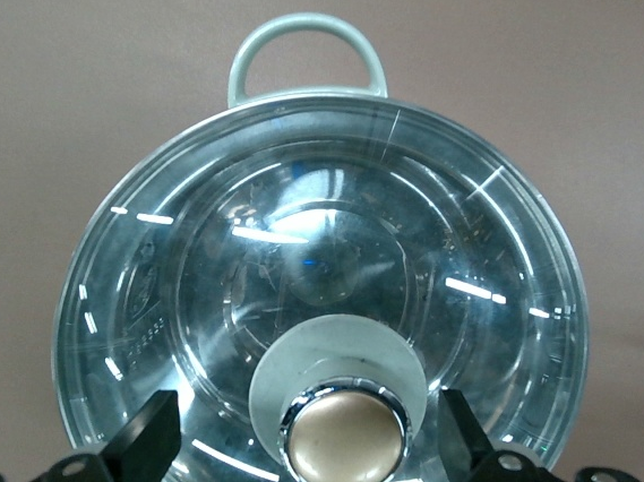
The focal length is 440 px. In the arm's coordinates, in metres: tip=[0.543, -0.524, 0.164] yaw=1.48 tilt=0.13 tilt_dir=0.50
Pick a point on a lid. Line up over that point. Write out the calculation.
Lid: at (478, 278)
Going straight down, the gripper lands at: (309, 399)
Gap right in the picture ≈ 0.082 m
Gap up in the picture ≈ 0.030 m
Picture right, in the arm's axes = (cos(yaw), sin(yaw)) = (cos(1.48), sin(1.48)) = (0.091, 0.996)
Picture up, in the arm's axes = (-sin(yaw), cos(yaw)) = (-0.996, 0.091)
Move = gap right * picture right + gap up * picture up = 0.082 * (0.091, 0.996) + 0.030 * (-0.996, 0.091) = (-0.022, 0.084) m
New position = tip + move = (0.543, -0.524) + (-0.022, 0.084) = (0.521, -0.440) m
Length of the move = sqrt((-0.022)^2 + 0.084^2) = 0.087 m
Lined up before the move (within 0.02 m)? 0.087 >= 0.02, so no
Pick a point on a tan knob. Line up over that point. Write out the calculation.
Tan knob: at (345, 438)
Going straight down, the gripper lands at: (309, 399)
Gap right in the picture ≈ 0.011 m
Gap up in the picture ≈ 0.003 m
Picture right, in the arm's axes = (cos(yaw), sin(yaw)) = (cos(1.48), sin(1.48)) = (0.091, 0.996)
Picture up, in the arm's axes = (-sin(yaw), cos(yaw)) = (-0.996, 0.091)
Move = gap right * picture right + gap up * picture up = 0.011 * (0.091, 0.996) + 0.003 * (-0.996, 0.091) = (-0.002, 0.011) m
New position = tip + move = (0.543, -0.524) + (-0.002, 0.011) = (0.541, -0.513) m
Length of the move = sqrt((-0.002)^2 + 0.011^2) = 0.011 m
Lined up before the move (within 0.02 m)? 0.011 < 0.02, so yes
